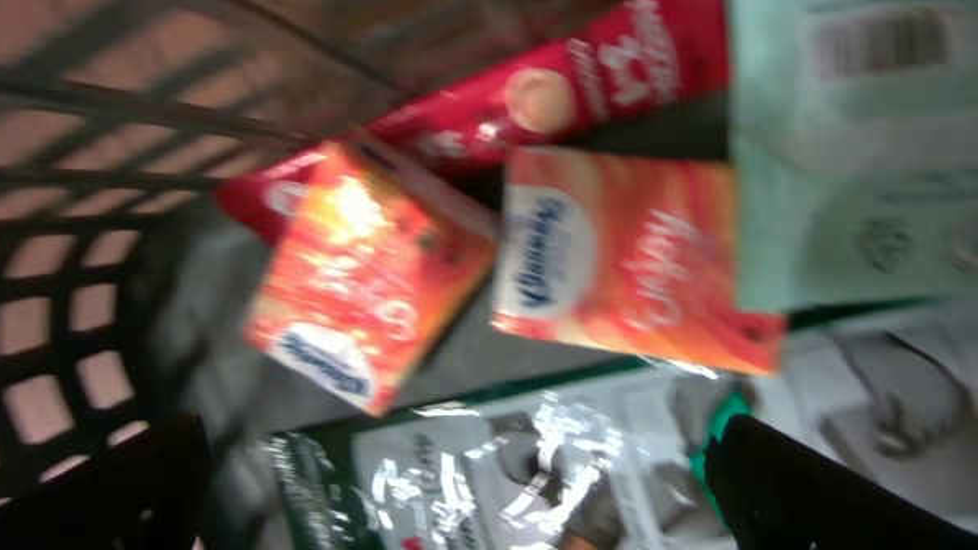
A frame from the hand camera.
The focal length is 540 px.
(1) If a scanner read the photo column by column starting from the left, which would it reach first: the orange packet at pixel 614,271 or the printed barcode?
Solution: The orange packet
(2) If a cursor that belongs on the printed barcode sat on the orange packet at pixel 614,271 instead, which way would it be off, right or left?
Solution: Left
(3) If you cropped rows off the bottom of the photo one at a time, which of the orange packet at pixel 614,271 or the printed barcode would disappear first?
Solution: The orange packet
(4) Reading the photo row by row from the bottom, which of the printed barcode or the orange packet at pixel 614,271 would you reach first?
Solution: The orange packet
